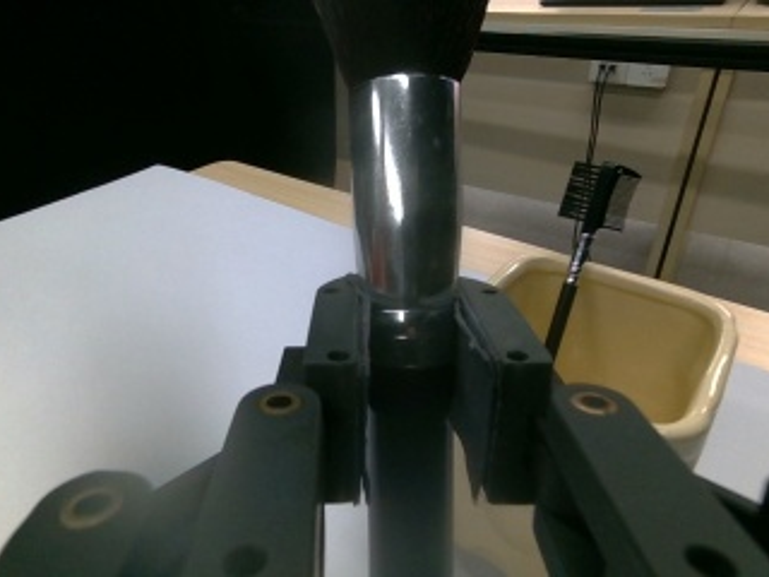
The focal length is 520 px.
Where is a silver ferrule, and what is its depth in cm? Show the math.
Pixel: (402, 114)
Edges: (404, 75), (409, 363)
Apparent span = √((409 − 404)² + (363 − 75)²) = 288 px
Real span ≈ 4.6 cm
Depth = focal length × real span ÷ apparent span = 520 × 4.6 ÷ 288 = 8.3 cm
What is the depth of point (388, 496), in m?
0.089
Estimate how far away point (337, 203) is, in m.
0.583
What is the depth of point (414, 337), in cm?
8.7
